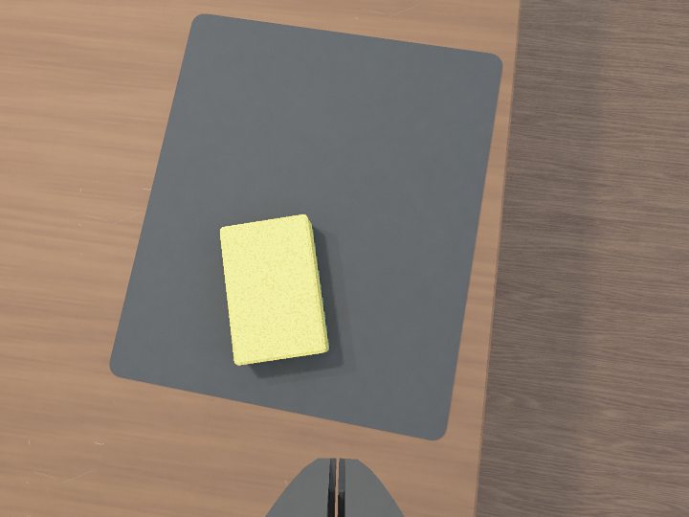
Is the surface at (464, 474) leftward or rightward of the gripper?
The surface at (464, 474)? right.
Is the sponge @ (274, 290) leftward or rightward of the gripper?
The sponge @ (274, 290)? left.
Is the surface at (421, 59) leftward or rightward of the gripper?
The surface at (421, 59)? right.
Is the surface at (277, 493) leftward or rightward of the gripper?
The surface at (277, 493)? left.
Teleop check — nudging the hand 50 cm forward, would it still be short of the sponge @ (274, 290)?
No
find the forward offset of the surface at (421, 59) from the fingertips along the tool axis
The surface at (421, 59) is 31.3 cm ahead.
